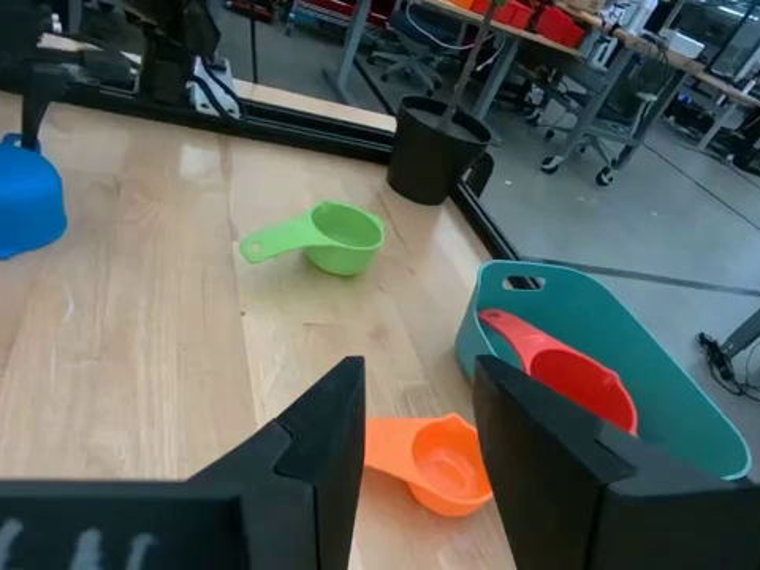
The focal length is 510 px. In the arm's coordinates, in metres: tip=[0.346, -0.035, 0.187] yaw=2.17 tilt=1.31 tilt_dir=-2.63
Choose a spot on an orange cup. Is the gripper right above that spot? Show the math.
Orange cup: pixel (423, 450)
Going straight down, the gripper lands: below the picture
Error right in the picture: about 0.086 m
Error up in the picture: about 0.126 m
Picture right, in the arm's axes = (cos(yaw), sin(yaw)) = (cos(2.17), sin(2.17)) = (-0.564, 0.826)
Picture up, in the arm's axes = (-sin(yaw), cos(yaw)) = (-0.826, -0.564)
Move = error right * picture right + error up * picture up = 0.086 * (-0.564, 0.826) + 0.126 * (-0.826, -0.564) = (-0.153, 0.000) m
Goal = tip + move = (0.346, -0.035) + (-0.153, 0.000) = (0.193, -0.035) m
Length of the move = sqrt((-0.153)^2 + 0.000^2) = 0.153 m
Lined up (within 0.02 m)? 0.153 >= 0.02, so no
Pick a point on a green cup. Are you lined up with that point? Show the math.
Green cup: pixel (336, 252)
Going straight down, the gripper lands: below the picture
Error right in the picture: about 0.013 m
Error up in the picture: about 0.296 m
Picture right, in the arm's axes = (cos(yaw), sin(yaw)) = (cos(2.17), sin(2.17)) = (-0.564, 0.826)
Picture up, in the arm's axes = (-sin(yaw), cos(yaw)) = (-0.826, -0.564)
Move = error right * picture right + error up * picture up = 0.013 * (-0.564, 0.826) + 0.296 * (-0.826, -0.564) = (-0.252, -0.156) m
Goal = tip + move = (0.346, -0.035) + (-0.252, -0.156) = (0.094, -0.191) m
Length of the move = sqrt((-0.252)^2 + (-0.156)^2) = 0.296 m
Lined up (within 0.02 m)? 0.296 >= 0.02, so no
